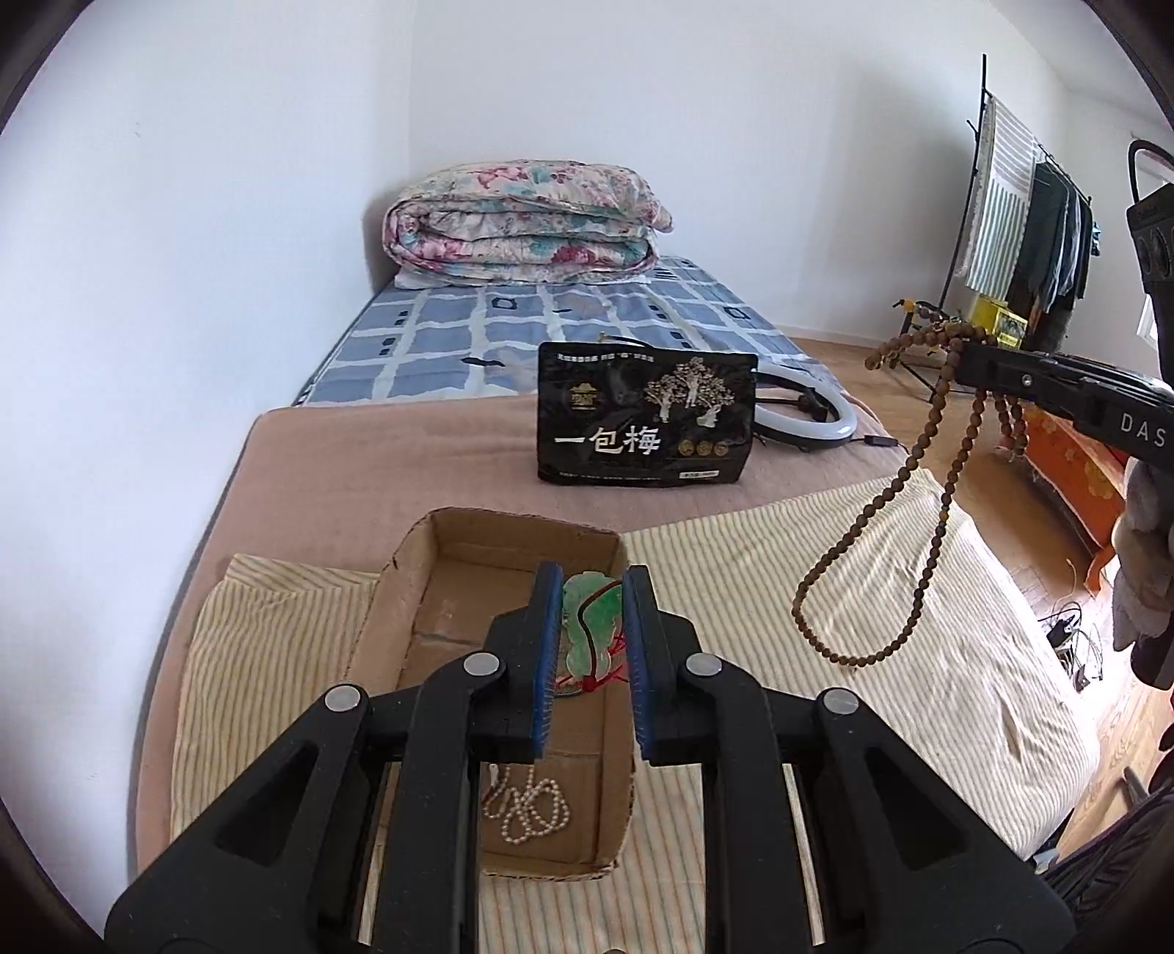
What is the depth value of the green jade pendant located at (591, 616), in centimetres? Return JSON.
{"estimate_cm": 12.0}
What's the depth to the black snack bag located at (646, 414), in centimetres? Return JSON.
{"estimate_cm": 46.7}
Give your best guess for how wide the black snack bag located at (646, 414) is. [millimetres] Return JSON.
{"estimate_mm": 153}
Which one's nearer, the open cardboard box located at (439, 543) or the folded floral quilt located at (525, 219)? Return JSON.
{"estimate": "open cardboard box"}
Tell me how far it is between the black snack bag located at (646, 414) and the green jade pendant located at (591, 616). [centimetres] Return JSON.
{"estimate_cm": 36.4}
